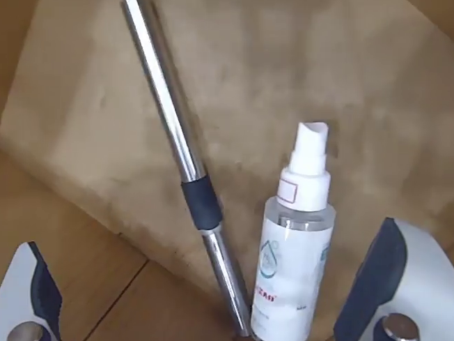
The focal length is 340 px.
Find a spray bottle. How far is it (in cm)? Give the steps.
Position in the image: (294, 267)
Opposite edges: (261, 231), (330, 240)
Size in the image = sqrt((330 - 261)^2 + (240 - 231)^2) = 70 px
Actual size ≈ 3.9 cm
Depth = focal length * actual size / size in the image = 340 * 3.9 / 70 = 18.9 cm
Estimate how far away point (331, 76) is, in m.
0.183
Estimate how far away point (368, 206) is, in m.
0.208
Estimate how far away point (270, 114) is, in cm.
19.8
